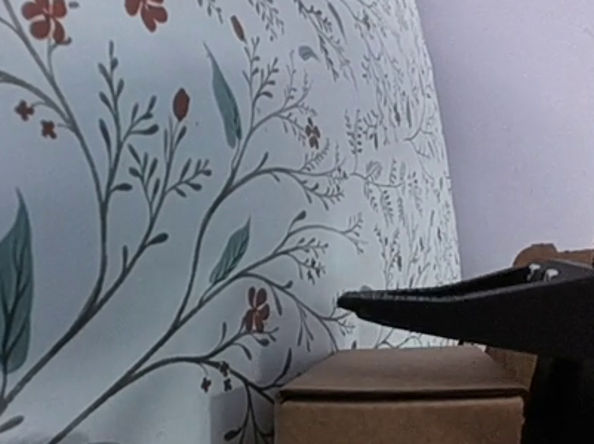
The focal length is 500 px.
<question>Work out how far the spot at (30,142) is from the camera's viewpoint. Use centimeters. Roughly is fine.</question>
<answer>About 8 cm.</answer>
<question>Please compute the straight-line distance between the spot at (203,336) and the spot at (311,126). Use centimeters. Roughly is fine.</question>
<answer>About 11 cm apart.</answer>
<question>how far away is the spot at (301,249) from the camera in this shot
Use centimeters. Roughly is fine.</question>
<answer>Maybe 19 cm.</answer>
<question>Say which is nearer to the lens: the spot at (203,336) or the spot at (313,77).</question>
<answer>The spot at (203,336).</answer>
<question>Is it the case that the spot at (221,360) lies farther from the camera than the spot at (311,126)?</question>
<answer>No</answer>
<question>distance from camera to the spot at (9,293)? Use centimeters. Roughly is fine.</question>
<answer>About 8 cm.</answer>
